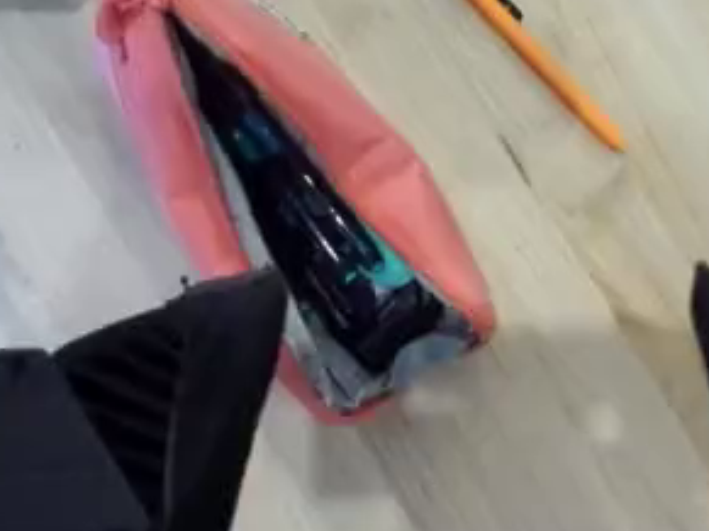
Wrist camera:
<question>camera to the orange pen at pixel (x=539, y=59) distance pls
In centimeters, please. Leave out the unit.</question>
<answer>43.0</answer>
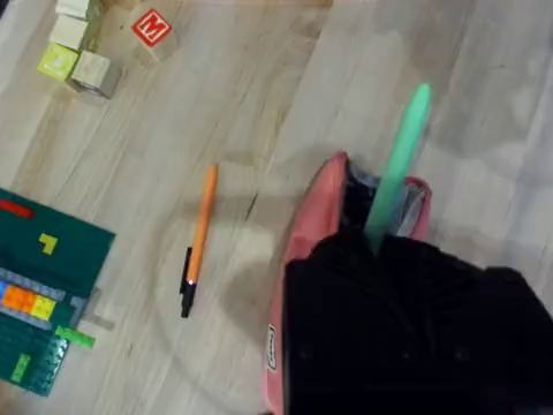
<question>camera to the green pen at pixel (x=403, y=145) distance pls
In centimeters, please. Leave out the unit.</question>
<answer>19.2</answer>
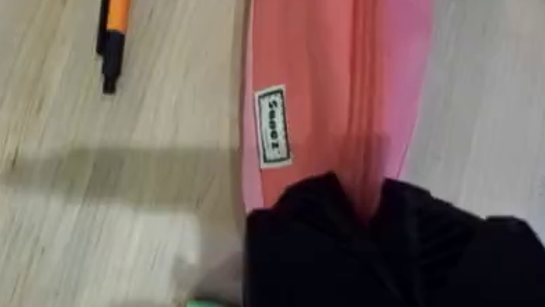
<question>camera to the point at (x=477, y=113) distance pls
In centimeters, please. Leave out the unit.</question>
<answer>30.1</answer>
